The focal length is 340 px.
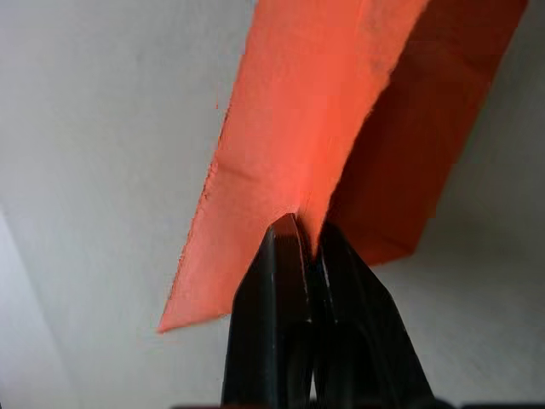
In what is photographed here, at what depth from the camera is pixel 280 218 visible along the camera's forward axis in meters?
0.093

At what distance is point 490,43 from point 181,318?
130mm

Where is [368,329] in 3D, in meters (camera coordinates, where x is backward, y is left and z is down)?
(-0.060, -0.017, 0.023)

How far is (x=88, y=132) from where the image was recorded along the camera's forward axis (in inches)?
6.93

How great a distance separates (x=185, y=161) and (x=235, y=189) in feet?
0.116

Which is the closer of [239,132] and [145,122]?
[239,132]

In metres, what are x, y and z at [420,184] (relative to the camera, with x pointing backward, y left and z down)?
(-0.092, -0.041, -0.005)

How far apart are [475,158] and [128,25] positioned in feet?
0.544

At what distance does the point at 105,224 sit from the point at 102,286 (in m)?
0.029

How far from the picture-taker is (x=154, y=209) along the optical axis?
0.473ft

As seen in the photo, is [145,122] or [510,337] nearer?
[510,337]

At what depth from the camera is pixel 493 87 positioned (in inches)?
3.54

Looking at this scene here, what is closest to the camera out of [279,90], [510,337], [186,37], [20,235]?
[510,337]

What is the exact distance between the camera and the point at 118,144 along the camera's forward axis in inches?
6.53

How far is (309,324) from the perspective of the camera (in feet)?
0.200

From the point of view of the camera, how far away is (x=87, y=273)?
160 mm

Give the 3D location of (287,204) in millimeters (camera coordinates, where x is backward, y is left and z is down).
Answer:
(-103, -4, 0)

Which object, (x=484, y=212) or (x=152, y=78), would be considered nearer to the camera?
(x=484, y=212)

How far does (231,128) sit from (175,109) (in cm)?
4.3

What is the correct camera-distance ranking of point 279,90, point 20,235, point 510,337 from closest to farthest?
1. point 510,337
2. point 279,90
3. point 20,235

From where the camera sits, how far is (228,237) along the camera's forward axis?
0.369ft

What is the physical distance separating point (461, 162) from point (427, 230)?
21mm

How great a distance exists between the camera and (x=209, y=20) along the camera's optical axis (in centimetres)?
13.8
